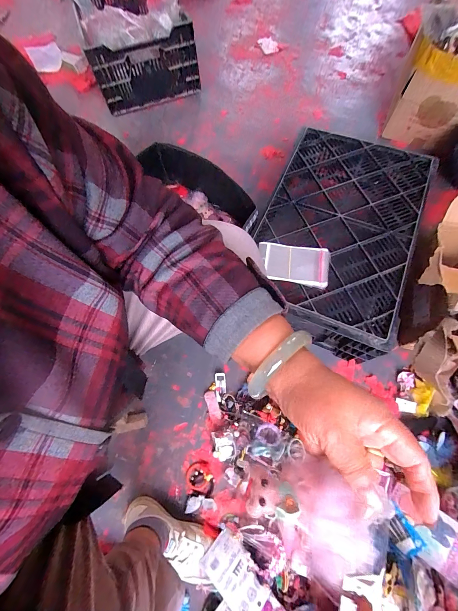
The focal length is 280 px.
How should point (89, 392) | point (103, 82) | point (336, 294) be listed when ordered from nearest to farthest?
point (89, 392) → point (336, 294) → point (103, 82)

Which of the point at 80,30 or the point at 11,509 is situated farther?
the point at 80,30

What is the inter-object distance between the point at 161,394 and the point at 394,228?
29.22 inches

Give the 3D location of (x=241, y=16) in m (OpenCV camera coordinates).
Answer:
(0.076, -1.716, 1.641)

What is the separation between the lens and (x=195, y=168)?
824 millimetres

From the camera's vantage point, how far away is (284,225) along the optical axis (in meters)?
0.71

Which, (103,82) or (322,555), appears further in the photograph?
(103,82)

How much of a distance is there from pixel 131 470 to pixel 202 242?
66.8cm

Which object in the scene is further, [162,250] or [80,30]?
[80,30]

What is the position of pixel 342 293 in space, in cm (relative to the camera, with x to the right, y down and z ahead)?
(26.1, -2.7, 63.2)

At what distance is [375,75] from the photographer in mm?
1107

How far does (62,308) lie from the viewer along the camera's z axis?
0.22 metres

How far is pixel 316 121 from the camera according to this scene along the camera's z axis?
1163mm

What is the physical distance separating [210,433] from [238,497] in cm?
15.3

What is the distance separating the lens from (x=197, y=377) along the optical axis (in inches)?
30.00

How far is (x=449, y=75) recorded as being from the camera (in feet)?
2.56

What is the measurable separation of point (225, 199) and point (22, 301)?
68.9cm

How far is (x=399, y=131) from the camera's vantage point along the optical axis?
97.8 cm

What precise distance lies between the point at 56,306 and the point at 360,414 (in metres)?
0.24

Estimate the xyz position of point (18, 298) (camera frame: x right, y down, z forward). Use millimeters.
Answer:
(-140, -5, 184)

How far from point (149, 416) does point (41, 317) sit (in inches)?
24.14

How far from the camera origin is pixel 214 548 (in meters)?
0.60

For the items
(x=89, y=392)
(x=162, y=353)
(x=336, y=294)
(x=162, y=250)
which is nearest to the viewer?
(x=89, y=392)
